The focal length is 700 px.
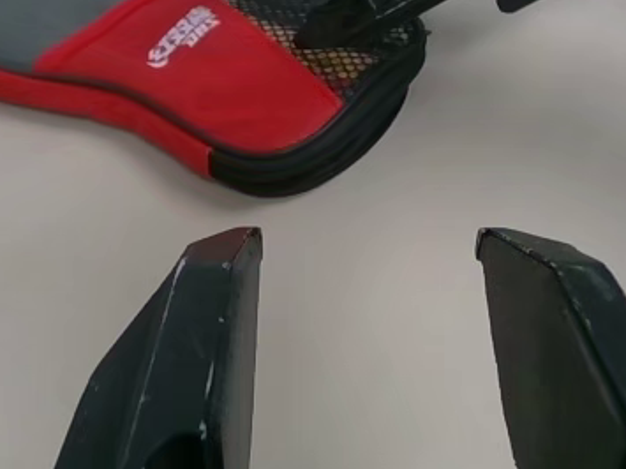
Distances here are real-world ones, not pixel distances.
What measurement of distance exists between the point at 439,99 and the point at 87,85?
14.2 cm

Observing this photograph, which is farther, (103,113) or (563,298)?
(103,113)

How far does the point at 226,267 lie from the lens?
0.08 m

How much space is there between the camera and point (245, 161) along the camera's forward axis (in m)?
0.25

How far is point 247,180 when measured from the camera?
9.84 inches

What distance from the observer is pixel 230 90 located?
0.864ft

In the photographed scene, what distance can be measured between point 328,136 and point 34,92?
0.12 metres

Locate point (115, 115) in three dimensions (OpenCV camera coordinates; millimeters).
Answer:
(-76, -46, 266)

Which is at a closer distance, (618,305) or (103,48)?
(618,305)

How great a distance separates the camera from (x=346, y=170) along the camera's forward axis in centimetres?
26.6

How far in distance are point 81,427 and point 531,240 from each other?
6.1 centimetres

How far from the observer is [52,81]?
0.27 meters

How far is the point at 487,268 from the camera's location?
0.349 ft

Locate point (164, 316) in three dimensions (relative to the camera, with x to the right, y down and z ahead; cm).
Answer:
(-1.5, 0.8, 7.2)

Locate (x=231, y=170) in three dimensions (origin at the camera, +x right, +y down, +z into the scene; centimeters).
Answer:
(-2.9, -2.3, 24.9)

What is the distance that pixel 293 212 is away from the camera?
0.832ft

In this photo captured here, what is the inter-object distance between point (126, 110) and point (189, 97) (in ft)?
0.08

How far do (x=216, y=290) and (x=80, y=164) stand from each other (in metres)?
0.20

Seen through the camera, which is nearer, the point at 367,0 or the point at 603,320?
the point at 603,320

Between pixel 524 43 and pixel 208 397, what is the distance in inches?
11.19

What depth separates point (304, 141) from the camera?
9.97 inches
